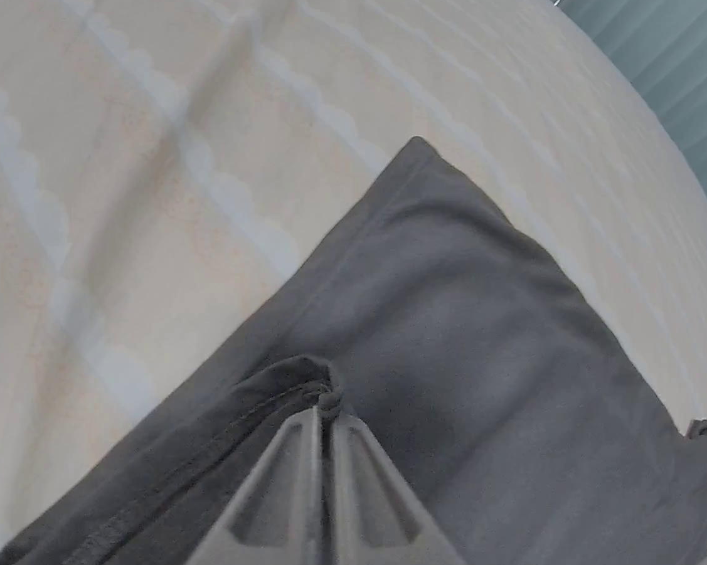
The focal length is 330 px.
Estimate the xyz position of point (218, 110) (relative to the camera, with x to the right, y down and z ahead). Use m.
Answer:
(-0.065, -0.084, 0.138)

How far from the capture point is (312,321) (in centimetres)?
12.2

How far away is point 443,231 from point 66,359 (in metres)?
0.16

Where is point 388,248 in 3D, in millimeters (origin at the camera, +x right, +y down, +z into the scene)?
(15, -15, 142)

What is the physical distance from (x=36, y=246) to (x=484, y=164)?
9.67 inches

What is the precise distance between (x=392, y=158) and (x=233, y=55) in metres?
0.11

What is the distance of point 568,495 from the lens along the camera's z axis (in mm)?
143

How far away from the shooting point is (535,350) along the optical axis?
0.525ft

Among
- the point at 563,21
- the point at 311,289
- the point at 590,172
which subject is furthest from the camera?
the point at 563,21

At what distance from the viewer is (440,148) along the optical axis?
190 millimetres

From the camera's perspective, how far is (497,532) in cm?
12.4

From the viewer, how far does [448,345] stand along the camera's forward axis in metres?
0.14

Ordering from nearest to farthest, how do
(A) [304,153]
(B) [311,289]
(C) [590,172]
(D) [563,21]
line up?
(B) [311,289], (A) [304,153], (C) [590,172], (D) [563,21]

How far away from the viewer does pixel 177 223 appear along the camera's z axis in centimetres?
11.7

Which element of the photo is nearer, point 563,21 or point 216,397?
point 216,397

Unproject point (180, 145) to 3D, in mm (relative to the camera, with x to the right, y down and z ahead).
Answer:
(-75, -59, 123)

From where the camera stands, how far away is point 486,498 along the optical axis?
12.8 centimetres

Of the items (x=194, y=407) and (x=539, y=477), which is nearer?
(x=194, y=407)

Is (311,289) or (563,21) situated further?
(563,21)

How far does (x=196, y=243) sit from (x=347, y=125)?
104 millimetres

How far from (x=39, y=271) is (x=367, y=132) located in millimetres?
170

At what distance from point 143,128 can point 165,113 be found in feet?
0.04

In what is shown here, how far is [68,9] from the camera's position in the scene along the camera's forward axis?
0.12 meters
